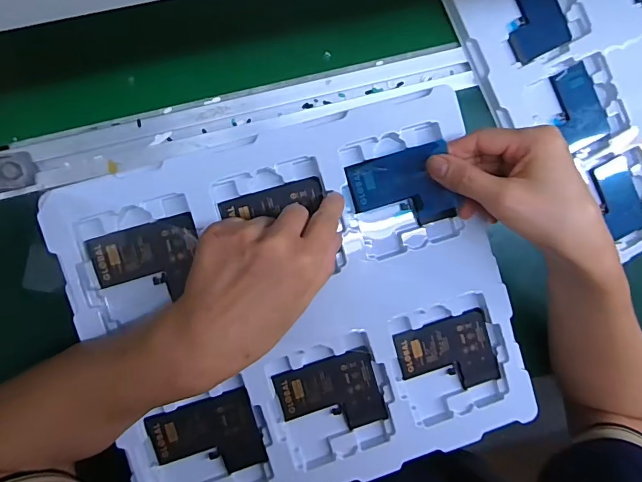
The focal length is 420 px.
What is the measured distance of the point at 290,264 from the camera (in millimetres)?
241

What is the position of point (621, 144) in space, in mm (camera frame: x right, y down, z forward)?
(290, -93, 403)

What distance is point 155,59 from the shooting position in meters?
0.488

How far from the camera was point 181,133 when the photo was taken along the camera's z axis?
379 millimetres

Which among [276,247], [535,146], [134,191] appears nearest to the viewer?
[276,247]

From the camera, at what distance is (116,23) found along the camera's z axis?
0.442 m

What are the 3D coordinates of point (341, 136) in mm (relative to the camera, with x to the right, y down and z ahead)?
(16, -80, 320)

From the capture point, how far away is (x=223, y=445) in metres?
0.322

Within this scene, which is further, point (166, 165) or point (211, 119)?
point (211, 119)

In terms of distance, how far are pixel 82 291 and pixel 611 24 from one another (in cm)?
52.4

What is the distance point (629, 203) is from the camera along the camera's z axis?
42.1 cm

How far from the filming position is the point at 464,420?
33.7 centimetres

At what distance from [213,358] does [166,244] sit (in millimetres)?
112

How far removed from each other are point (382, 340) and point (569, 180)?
0.562 ft

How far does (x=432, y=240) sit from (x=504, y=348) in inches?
4.24

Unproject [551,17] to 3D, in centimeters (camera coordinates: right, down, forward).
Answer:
(22.1, -21.4, 40.1)

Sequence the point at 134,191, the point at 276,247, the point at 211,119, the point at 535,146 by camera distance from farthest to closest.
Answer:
the point at 211,119, the point at 134,191, the point at 535,146, the point at 276,247

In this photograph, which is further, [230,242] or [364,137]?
[364,137]

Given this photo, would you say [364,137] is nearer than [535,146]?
No

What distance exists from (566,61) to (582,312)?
0.243 m

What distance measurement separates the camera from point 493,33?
393mm

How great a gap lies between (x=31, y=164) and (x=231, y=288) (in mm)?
246

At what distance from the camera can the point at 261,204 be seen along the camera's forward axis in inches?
12.56
